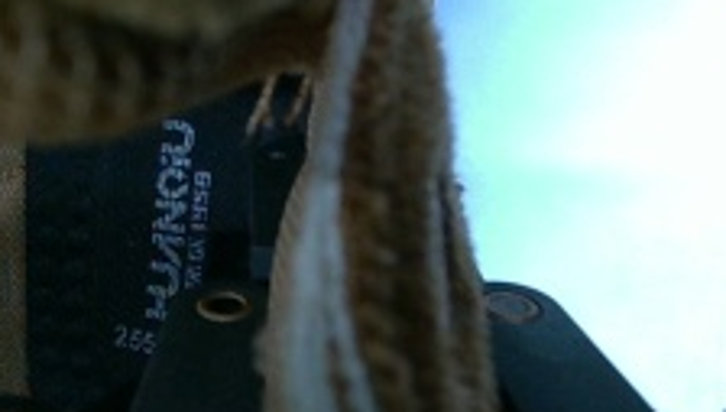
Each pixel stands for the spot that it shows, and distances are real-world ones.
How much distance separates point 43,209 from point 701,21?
0.167m

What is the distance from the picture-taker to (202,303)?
78mm

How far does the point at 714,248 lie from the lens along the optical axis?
20.9cm

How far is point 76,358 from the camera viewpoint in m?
0.145

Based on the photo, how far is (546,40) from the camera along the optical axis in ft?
0.627

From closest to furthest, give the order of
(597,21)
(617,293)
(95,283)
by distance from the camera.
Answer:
(95,283) < (597,21) < (617,293)

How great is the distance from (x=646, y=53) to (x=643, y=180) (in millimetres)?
34

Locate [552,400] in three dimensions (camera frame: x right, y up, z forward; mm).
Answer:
(17, -17, 69)

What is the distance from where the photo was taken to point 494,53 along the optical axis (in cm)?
19.2

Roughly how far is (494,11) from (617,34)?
0.032 meters

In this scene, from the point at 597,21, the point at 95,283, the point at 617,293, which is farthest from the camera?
the point at 617,293

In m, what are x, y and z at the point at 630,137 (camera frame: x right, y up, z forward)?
(0.070, 0.019, 0.199)

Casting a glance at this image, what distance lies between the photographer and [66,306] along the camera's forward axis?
145 millimetres

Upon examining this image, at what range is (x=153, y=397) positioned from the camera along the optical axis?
63 millimetres

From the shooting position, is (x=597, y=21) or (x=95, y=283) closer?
(x=95, y=283)

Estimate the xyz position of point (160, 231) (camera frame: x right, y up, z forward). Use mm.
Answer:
(-41, -5, 140)

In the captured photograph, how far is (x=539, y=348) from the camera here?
0.249 ft

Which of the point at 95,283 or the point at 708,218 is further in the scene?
the point at 708,218

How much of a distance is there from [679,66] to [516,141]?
0.044m

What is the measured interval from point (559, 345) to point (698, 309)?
0.157 meters

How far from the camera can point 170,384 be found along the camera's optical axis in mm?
65
